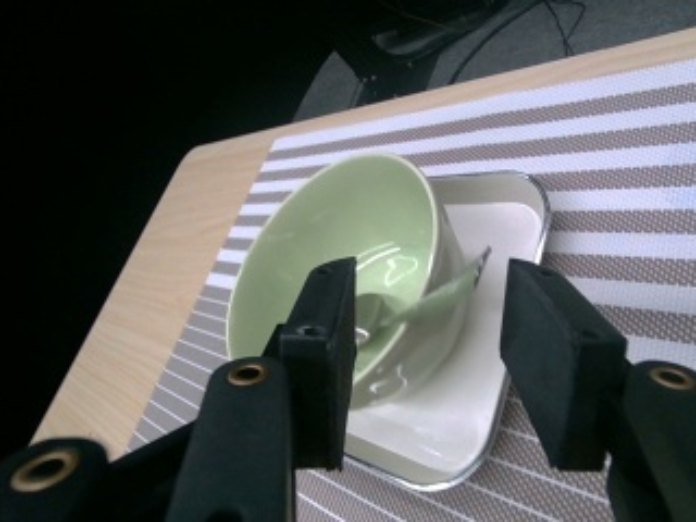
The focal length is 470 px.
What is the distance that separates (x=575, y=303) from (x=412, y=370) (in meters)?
0.12

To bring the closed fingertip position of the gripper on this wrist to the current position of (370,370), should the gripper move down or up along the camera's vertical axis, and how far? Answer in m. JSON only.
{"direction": "down", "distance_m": 0.033}

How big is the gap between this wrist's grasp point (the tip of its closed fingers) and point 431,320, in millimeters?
73

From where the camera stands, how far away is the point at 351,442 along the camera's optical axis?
23.2 cm

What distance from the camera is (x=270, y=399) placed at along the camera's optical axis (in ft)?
0.21

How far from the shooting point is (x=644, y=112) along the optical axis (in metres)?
0.21

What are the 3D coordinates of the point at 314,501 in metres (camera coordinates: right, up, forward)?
(-0.017, -0.122, 0.241)

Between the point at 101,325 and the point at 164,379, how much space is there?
0.603ft

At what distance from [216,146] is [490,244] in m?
0.40

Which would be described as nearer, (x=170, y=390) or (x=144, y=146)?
(x=170, y=390)

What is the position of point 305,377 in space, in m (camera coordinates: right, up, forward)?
(-0.007, -0.018, 0.075)

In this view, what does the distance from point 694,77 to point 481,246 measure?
0.12 metres

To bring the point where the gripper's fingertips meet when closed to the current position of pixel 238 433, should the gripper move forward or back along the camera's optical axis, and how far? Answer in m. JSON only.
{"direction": "back", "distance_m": 0.052}

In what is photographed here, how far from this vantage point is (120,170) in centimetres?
113.5

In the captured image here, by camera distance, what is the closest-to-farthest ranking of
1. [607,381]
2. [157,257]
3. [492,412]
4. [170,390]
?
[607,381]
[492,412]
[170,390]
[157,257]

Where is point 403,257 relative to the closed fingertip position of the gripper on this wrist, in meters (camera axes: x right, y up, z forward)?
(0.012, 0.008, 0.141)

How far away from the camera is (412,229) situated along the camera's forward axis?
239 mm

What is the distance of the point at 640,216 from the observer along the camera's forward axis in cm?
19.4

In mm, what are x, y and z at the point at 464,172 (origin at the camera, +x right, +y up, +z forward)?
(69, 52, 275)

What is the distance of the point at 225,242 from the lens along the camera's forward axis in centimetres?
42.9

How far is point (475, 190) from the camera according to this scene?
0.25m

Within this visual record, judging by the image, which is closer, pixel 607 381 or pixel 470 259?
pixel 607 381

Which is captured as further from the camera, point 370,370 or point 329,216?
point 329,216

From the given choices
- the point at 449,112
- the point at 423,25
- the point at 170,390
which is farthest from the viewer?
the point at 423,25

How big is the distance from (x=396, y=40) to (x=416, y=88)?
238 millimetres

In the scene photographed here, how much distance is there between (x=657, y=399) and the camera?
0.06 metres

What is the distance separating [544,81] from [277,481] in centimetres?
27.8
